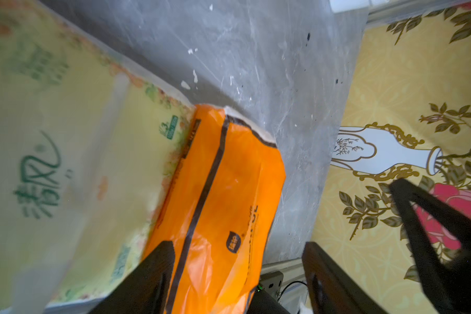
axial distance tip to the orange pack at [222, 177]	35 millimeters
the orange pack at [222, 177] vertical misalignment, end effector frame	22 millimeters up
